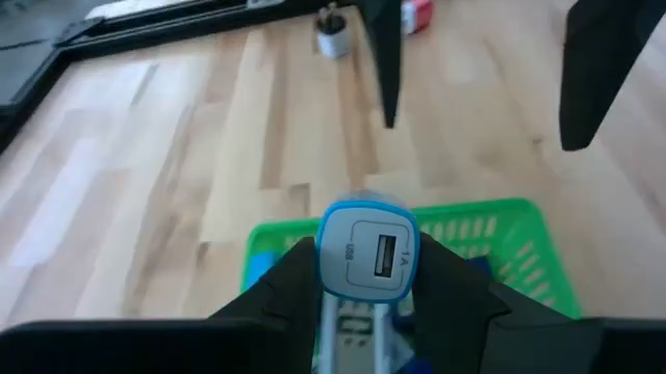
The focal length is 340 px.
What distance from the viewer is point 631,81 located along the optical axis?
0.274m

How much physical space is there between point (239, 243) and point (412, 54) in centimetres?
25.4

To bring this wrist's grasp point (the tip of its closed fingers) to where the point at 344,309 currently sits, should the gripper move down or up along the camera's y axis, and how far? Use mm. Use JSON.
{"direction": "down", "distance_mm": 44}

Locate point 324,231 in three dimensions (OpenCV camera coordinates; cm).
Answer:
(-0.3, 1.1, 9.5)

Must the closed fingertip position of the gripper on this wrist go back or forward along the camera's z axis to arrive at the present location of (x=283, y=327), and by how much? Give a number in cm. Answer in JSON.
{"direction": "back", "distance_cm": 5.3}

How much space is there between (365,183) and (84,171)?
0.932 ft

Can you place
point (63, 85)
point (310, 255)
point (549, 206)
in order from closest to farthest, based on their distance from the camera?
1. point (310, 255)
2. point (549, 206)
3. point (63, 85)

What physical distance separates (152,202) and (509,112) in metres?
0.314

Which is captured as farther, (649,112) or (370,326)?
(649,112)

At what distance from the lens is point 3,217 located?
31.7 cm

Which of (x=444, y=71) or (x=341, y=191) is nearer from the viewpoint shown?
(x=341, y=191)

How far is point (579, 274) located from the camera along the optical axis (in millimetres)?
197

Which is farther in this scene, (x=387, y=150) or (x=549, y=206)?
(x=387, y=150)

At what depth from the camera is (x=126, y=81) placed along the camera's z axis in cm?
42.1

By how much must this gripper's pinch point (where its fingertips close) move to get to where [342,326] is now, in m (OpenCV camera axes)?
(-0.007, 0.052, 0.066)

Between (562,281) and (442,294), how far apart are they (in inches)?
4.03

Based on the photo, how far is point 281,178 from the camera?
28.2 cm

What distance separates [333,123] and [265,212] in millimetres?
105

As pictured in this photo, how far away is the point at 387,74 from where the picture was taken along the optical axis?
0.122m

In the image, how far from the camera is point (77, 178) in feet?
1.085

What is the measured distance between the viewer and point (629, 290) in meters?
0.188

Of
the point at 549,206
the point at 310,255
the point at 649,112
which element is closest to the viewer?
the point at 310,255

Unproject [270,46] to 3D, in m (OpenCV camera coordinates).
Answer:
(-0.080, -0.175, 0.408)

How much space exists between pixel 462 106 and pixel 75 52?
52.7cm

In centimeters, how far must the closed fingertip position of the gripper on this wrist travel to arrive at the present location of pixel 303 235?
8.5

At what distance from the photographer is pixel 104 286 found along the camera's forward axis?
0.826 feet

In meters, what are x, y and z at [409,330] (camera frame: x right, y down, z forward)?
(0.039, 0.075, 0.179)
